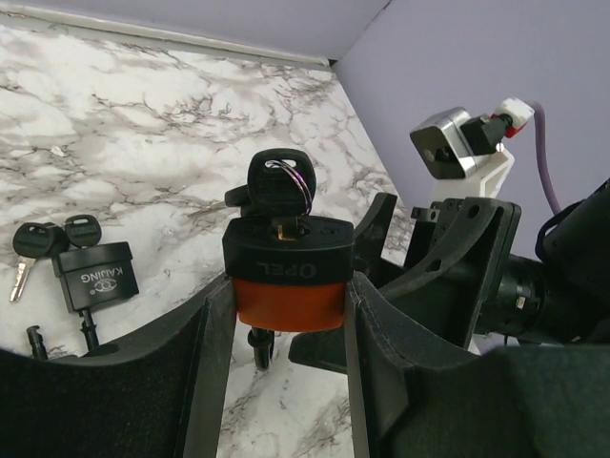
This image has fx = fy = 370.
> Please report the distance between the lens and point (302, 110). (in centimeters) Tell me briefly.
Measured from the camera, point (302, 110) is 61.3 cm away.
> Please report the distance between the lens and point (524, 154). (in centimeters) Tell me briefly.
Measured from the camera, point (524, 154) is 57.5 cm away.
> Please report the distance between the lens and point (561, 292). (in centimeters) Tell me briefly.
Measured from the camera, point (561, 292) is 23.8 cm away.
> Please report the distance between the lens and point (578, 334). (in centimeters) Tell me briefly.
Measured from the camera, point (578, 334) is 24.4 cm away.
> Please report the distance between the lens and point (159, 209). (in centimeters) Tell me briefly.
Measured from the camera, point (159, 209) is 38.6 cm away.
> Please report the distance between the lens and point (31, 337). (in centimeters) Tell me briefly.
Measured from the camera, point (31, 337) is 27.2 cm away.
